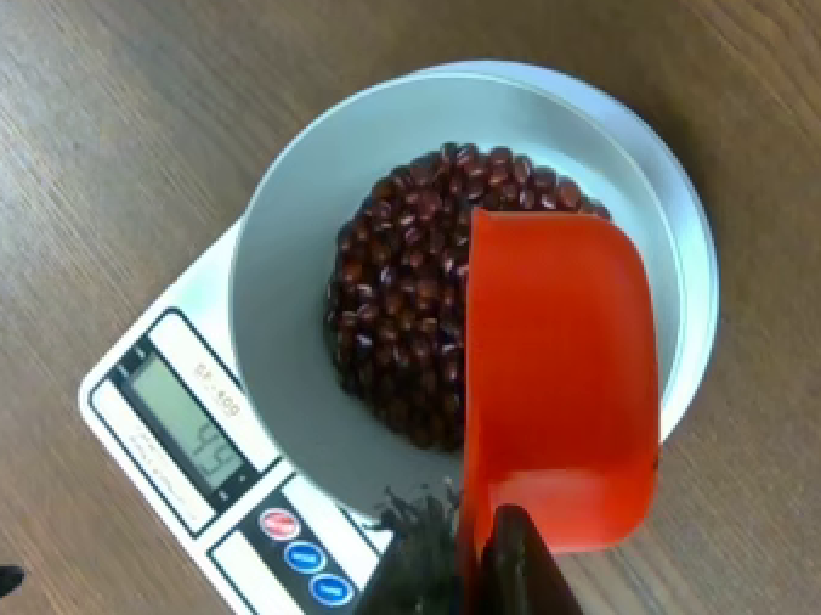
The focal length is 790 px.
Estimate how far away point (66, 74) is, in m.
0.317
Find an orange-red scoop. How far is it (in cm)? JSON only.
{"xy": [555, 377], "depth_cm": 10.5}
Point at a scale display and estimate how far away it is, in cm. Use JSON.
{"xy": [190, 429], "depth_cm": 28.5}
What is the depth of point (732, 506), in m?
0.273
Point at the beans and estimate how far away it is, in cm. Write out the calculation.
Position in the image: (421, 292)
Edge pixels: (362, 399), (514, 153)
Size in pixels = sqrt((514 - 362)^2 + (399 - 153)^2) = 289 px
True size ≈ 9.0 cm
Depth = focal length * true size / size in pixels = 790 * 9.0 / 289 = 24.6 cm
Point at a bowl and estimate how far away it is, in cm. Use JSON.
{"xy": [282, 256], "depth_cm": 22.9}
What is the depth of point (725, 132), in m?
0.277
